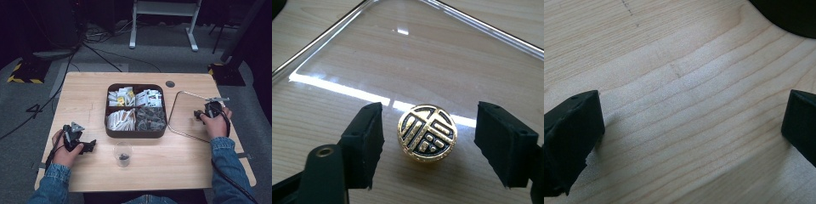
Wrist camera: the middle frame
Grasp planning: width of the round gold-and-black button seen at x=427, y=132?
roughly 0.033 metres

